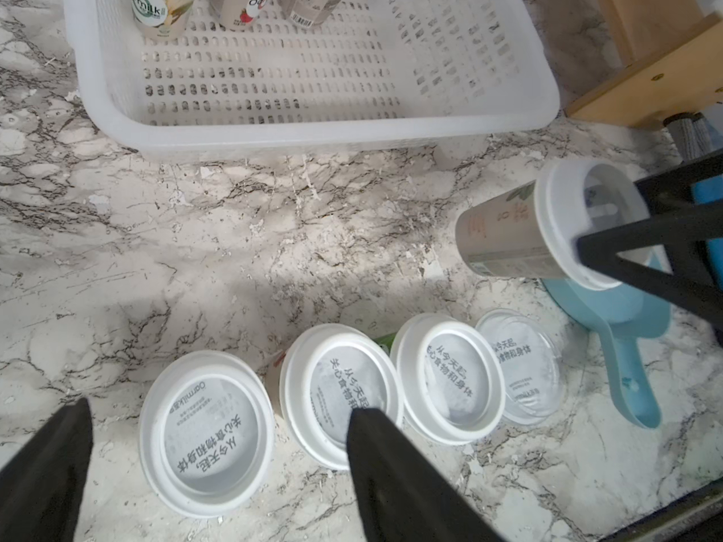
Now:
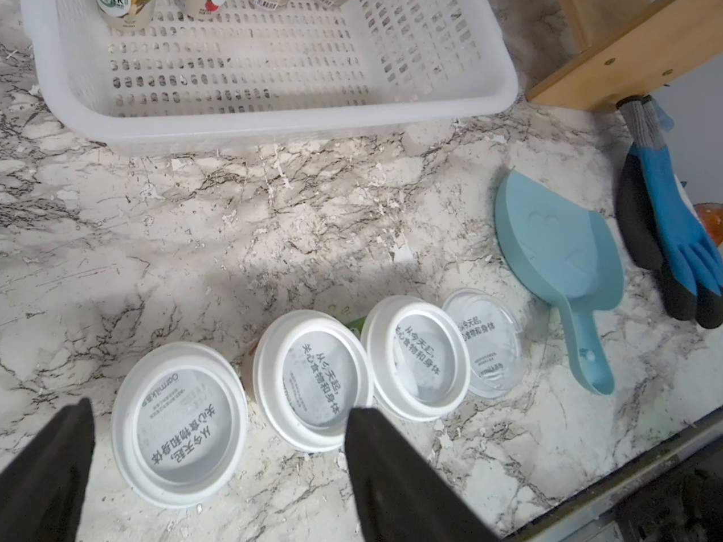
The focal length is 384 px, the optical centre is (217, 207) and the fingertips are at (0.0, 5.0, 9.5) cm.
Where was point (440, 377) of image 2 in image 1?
[473, 400]
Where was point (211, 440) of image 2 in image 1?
[236, 451]
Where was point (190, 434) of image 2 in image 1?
[215, 444]
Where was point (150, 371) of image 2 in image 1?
[178, 378]
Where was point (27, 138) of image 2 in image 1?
[61, 143]
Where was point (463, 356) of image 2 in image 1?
[497, 379]
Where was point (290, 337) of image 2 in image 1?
[318, 351]
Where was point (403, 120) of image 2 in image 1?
[435, 134]
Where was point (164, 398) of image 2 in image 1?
[191, 406]
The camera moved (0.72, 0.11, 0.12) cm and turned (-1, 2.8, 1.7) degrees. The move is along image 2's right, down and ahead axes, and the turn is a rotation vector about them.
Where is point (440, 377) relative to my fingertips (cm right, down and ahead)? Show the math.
Same point in image 1: (473, 400)
Lens distortion: small
Without the rotation = (473, 400) rotated by (1, -2.8, -1.7) degrees = (450, 379)
Shift in x = 450 − 440 = 10 px
Pixels from centre = 450 − 217 = 233 px
Depth = (focal length × move right − pixels from centre × move ahead) / shift = (384 × 0.72 − 233 × 0.12) / 10 = (276.48 − 27.96) / 10 = 248.52 / 10 = 24.9 cm
Right of the camera ≈ 14.5 cm
Down from the camera ≈ 10.3 cm
Offset = (right, down, depth) − fingertips = (14.5, 10.3, 24.9) − (0.0, 5.0, 9.5) = (14.5, 5.3, 15.4) cm
Between the fingers? no
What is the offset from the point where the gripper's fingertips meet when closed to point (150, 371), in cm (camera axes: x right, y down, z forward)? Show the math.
Same point in image 1: (178, 378)
Lens distortion: small
Without the rotation = (178, 378) rotated by (1, -2.8, -1.7) degrees = (164, 372)
Shift in x = 164 − 150 = 14 px
Pixels from centre = 164 − 217 = -53 px
Depth = (focal length × move right − pixels from centre × move ahead) / shift = (384 × 0.72 − (-53) × 0.12) / 14 = (276.48 − (-6.36)) / 14 = 282.84 / 14 = 20.2 cm
Right of the camera ≈ -3.5 cm
Down from the camera ≈ 8.0 cm
Offset = (right, down, depth) − fingertips = (-3.5, 8.0, 20.2) − (0.0, 5.0, 9.5) = (-3.5, 3.0, 10.7) cm
Between the fingers? no
